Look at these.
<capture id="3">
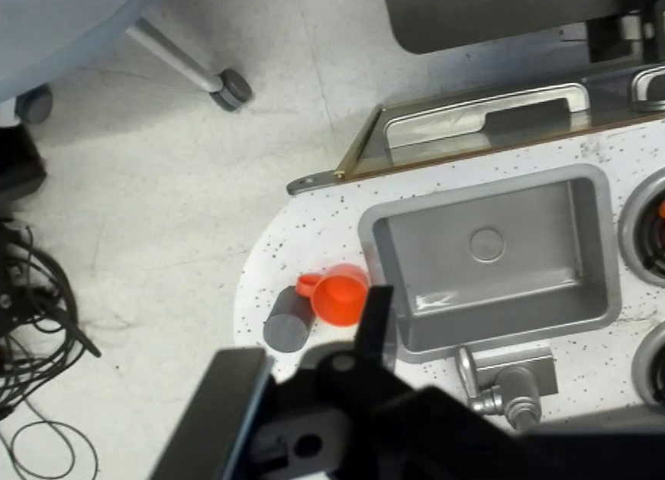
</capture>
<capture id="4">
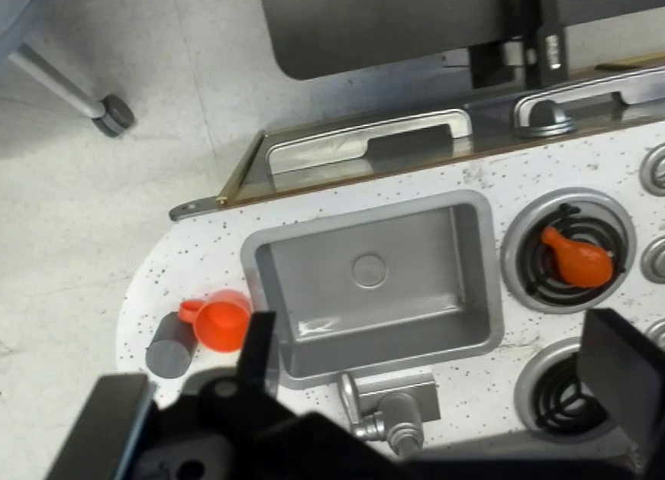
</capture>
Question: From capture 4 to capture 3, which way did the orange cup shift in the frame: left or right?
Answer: Right.

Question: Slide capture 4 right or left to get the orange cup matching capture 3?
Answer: Right.

